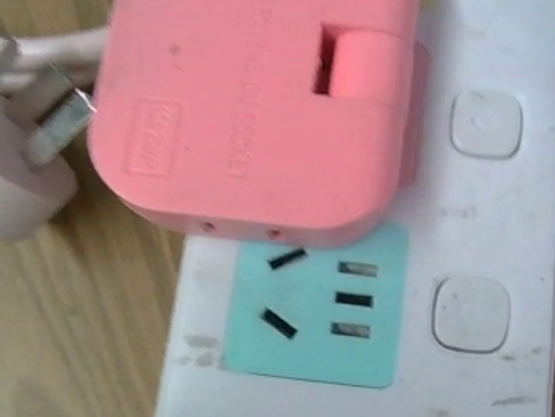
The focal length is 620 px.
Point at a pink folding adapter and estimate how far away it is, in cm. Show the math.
Location: (256, 83)
Opposite edges: (105, 51), (412, 87)
Apparent size = √((412 - 105)² + (87 - 51)²) = 309 px
Physical size ≈ 5.7 cm
Distance from the camera = focal length · physical size / apparent size = 620 · 5.7 / 309 = 11.4 cm
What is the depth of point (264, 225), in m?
0.111
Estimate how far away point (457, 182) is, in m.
0.131
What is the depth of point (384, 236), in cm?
12.7
